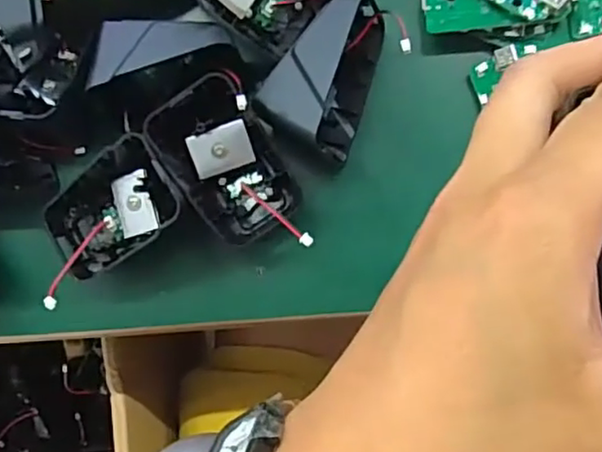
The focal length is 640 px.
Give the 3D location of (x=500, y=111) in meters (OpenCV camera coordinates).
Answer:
(0.050, -0.029, 0.164)

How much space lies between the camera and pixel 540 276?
0.129 meters

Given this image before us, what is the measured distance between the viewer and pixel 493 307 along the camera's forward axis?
0.426 feet

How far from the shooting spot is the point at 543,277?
129 mm

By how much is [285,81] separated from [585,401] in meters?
0.190

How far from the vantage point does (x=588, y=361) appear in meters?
0.127

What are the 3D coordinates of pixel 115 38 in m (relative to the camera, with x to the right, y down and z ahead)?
(-0.082, -0.082, 0.288)

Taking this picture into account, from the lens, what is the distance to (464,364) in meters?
0.130

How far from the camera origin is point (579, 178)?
0.436 feet

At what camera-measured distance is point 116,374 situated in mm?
398

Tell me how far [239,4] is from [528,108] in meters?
0.170

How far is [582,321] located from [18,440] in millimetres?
512

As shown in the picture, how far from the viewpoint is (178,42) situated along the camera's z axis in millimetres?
285

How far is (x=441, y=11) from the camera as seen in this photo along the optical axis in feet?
0.950

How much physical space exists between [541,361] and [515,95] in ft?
0.237

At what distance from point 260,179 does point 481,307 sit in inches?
6.98

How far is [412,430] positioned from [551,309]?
0.038m

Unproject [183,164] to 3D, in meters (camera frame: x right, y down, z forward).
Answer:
(-0.052, -0.027, 0.287)
